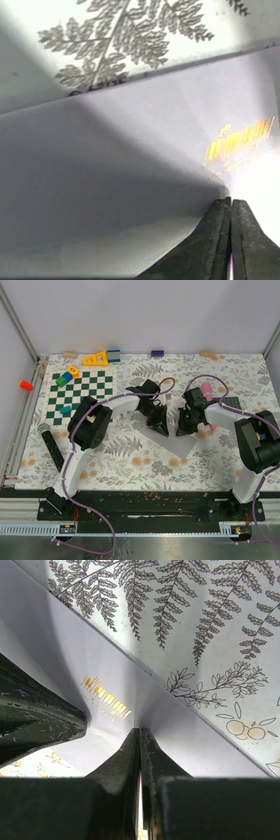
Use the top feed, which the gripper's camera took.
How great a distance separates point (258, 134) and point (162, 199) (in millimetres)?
42

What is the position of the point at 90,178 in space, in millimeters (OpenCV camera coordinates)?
(-11, 9, 104)

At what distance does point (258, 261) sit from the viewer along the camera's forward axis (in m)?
0.083

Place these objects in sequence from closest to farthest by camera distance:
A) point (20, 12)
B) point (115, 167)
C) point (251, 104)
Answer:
1. point (20, 12)
2. point (115, 167)
3. point (251, 104)

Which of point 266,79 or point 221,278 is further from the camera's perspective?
point 266,79

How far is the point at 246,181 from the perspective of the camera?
15.2cm

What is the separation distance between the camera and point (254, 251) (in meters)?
0.090

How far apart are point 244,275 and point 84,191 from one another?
0.045m

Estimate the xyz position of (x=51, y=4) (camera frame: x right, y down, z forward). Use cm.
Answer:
(-1.5, -2.4, 7.9)

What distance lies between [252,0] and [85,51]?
0.159ft

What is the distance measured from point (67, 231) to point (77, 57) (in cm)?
4.5

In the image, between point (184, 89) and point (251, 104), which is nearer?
point (184, 89)

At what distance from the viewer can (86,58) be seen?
0.289ft

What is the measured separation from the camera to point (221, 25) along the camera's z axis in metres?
0.105

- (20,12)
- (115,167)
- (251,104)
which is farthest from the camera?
(251,104)

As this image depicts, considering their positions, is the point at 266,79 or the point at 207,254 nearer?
the point at 207,254

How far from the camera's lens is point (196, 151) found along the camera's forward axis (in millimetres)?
124

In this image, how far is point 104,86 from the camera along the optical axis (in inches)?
3.72

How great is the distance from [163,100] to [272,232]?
0.120m

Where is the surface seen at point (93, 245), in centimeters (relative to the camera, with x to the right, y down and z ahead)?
(-1.2, 2.8, 11.7)

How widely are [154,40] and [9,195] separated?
1.77 inches

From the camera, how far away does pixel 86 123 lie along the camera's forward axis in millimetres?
95

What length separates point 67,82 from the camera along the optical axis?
89 millimetres
